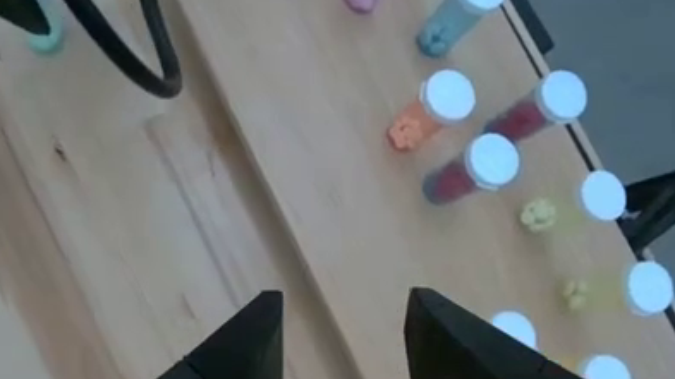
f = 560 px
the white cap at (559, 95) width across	27 mm.
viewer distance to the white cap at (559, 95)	290 mm.
